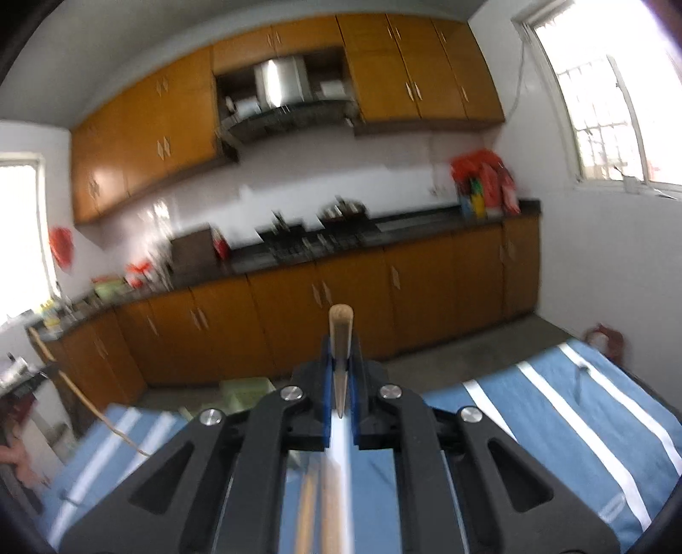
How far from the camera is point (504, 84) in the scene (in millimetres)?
1227

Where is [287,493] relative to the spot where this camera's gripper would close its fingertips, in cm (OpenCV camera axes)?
(-7.9, 28.0, 15.4)

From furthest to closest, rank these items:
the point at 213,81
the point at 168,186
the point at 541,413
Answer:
the point at 168,186 > the point at 213,81 > the point at 541,413

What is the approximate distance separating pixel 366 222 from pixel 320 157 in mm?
598

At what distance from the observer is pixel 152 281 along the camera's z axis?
174.5 cm

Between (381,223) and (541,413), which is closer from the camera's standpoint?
(541,413)

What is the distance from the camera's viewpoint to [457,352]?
149.5 cm

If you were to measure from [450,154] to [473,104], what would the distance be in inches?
19.87

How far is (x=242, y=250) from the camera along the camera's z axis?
1.884 metres

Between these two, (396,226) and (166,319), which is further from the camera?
(396,226)

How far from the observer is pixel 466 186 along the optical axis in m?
1.764

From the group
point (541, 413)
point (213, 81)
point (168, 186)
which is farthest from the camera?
point (168, 186)

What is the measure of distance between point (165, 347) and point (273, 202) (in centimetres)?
129.8

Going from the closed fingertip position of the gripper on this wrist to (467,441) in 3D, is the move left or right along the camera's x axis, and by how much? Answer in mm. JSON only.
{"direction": "right", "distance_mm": 33}

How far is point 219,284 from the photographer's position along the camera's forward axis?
1375 millimetres

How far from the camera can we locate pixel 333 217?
5.059 ft

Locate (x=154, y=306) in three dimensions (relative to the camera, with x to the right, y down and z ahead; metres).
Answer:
(-1.191, 0.181, 1.374)

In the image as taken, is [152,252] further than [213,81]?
Yes

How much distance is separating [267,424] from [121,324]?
6.804 feet

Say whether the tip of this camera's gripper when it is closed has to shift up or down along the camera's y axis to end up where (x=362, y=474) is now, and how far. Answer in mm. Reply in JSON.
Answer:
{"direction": "down", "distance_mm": 253}

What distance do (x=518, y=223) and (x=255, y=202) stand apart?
1859mm

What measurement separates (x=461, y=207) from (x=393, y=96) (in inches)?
38.33

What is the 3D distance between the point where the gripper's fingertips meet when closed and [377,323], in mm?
1403

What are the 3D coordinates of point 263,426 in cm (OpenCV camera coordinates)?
(-2.1, 4.1, 6.1)

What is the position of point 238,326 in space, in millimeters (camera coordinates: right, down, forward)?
(-595, 286, 1445)

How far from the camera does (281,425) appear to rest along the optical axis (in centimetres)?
6.4

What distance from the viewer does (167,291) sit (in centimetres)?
136.1
